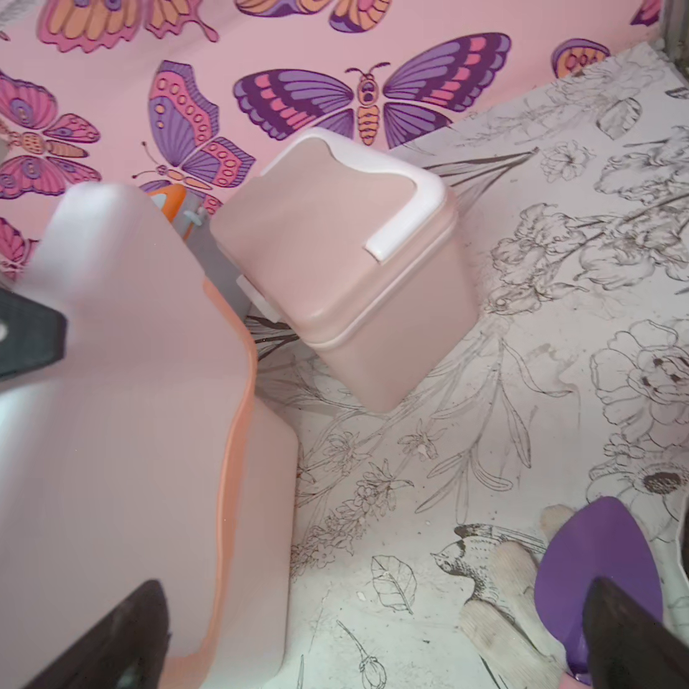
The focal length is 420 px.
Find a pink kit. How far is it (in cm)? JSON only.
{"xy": [339, 237], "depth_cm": 32.3}
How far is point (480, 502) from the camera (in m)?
0.34
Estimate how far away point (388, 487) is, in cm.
37.5
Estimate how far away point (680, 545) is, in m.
0.26
